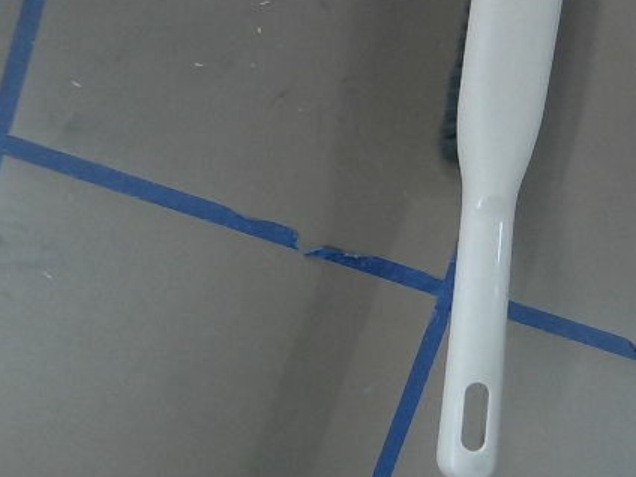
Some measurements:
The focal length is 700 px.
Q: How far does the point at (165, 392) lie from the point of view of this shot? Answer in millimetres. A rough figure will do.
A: approx. 363 millimeters
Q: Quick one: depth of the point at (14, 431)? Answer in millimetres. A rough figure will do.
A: approx. 365 millimeters
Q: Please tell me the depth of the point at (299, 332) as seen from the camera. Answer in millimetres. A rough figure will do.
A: approx. 361 millimeters
